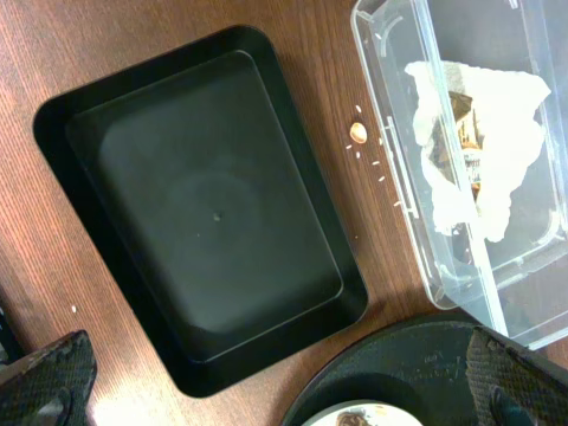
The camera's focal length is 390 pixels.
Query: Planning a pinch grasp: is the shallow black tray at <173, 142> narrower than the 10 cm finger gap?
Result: No.
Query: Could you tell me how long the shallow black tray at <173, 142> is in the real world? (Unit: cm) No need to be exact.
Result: 28
